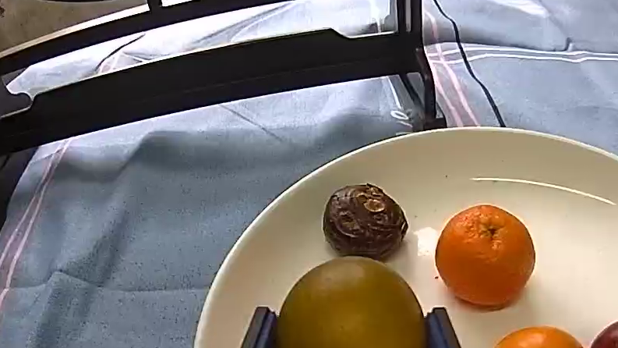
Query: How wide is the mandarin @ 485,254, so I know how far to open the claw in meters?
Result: A grasp on the mandarin @ 485,254 requires a jaw opening of about 0.044 m.
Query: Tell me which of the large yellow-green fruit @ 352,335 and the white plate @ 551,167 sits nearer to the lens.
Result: Comparing how far the large yellow-green fruit @ 352,335 and the white plate @ 551,167 are from the camera, the nearer is the large yellow-green fruit.
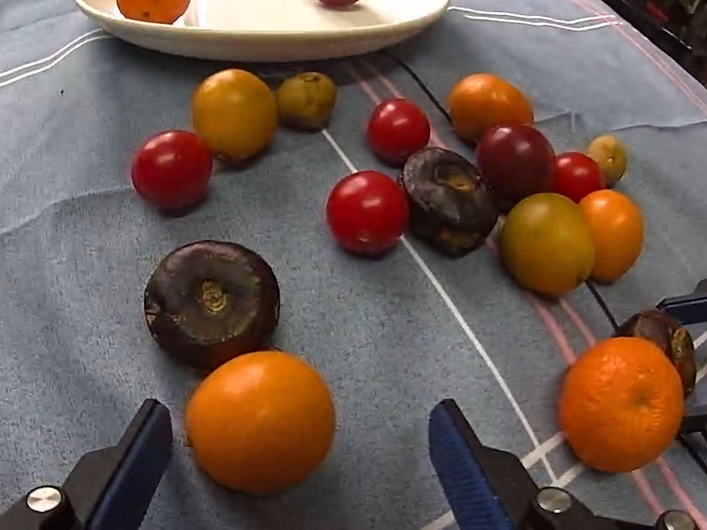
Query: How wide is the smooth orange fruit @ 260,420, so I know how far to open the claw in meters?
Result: A grasp on the smooth orange fruit @ 260,420 requires a jaw opening of about 0.038 m.
